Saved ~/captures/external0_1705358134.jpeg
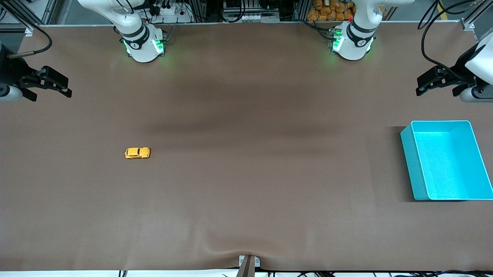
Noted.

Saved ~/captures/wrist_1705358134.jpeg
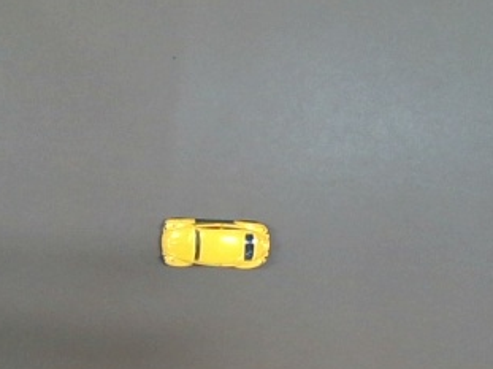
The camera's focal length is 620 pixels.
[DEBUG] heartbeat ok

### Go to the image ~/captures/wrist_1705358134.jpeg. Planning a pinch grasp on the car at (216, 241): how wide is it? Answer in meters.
0.042

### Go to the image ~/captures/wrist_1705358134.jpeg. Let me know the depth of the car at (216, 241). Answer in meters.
0.579

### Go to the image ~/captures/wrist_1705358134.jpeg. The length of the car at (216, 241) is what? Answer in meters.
0.105

